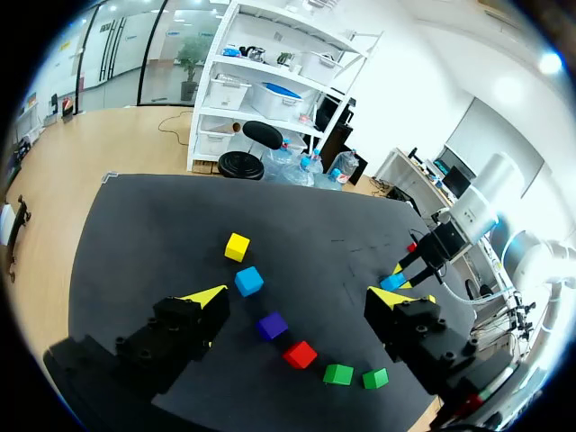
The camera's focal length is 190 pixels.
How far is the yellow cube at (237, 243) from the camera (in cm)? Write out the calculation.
Physical span ≈ 3.9 cm
Opposite edges: (232, 258), (241, 235)
Apparent span = √((241 − 232)² + (258 − 235)²) = 25 px
Depth = focal length × physical span ÷ apparent span = 190 × 3.9 ÷ 25 = 29.6 cm
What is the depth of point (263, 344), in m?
0.218
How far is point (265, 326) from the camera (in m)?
0.213
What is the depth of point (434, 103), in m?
1.821
